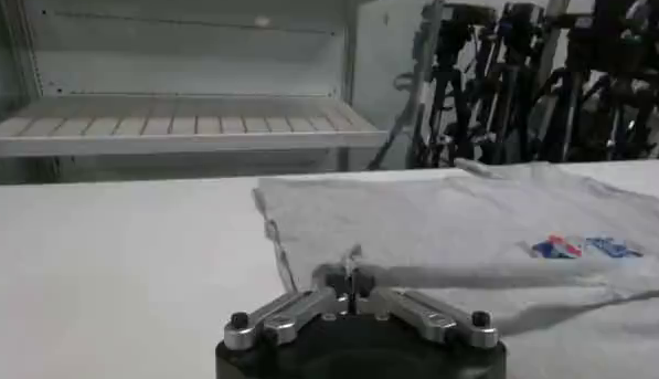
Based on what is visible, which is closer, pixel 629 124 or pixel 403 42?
pixel 403 42

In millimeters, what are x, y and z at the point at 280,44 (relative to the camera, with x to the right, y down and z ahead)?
(-154, -457, 1151)

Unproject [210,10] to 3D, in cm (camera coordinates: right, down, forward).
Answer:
(-34.6, -51.9, 105.1)

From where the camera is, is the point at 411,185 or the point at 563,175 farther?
the point at 563,175

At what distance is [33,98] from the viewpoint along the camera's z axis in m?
0.97

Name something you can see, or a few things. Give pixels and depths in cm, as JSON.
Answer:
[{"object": "shirt", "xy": [458, 217], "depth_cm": 45.5}]

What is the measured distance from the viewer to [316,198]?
0.47 metres

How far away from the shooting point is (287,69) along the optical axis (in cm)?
119.0

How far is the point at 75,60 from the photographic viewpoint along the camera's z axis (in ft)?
3.27

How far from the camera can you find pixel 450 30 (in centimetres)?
104.6

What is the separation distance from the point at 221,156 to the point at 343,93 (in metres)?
0.47

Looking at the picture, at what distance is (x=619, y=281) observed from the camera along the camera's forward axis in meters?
0.36

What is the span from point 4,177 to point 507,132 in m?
1.62

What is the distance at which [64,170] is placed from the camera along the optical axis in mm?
1077

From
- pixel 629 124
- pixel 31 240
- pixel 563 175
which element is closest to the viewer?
pixel 31 240

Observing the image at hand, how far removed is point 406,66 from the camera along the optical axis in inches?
34.96

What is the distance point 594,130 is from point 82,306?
1522mm

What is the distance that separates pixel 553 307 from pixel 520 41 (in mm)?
1101
